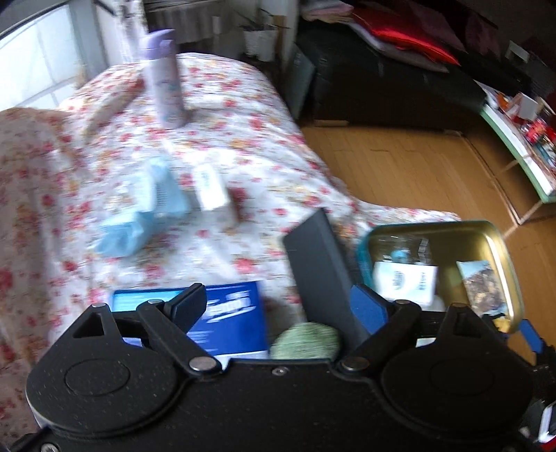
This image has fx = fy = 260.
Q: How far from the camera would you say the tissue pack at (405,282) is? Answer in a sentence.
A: The tissue pack at (405,282) appears at a camera distance of 26 centimetres.
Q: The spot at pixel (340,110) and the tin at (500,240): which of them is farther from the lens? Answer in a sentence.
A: Of the pair the spot at pixel (340,110) and the tin at (500,240), the one farther out is the spot at pixel (340,110).
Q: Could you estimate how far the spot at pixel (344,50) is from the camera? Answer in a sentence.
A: The spot at pixel (344,50) appears at a camera distance of 80 centimetres.
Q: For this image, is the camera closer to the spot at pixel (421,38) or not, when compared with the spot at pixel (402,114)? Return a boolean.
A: true
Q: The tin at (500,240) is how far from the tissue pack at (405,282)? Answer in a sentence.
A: The vector from the tissue pack at (405,282) to the tin at (500,240) has a length of 26 centimetres.
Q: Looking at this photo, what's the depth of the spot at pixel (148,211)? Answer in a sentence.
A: Measured from the camera, the spot at pixel (148,211) is 26 centimetres away.
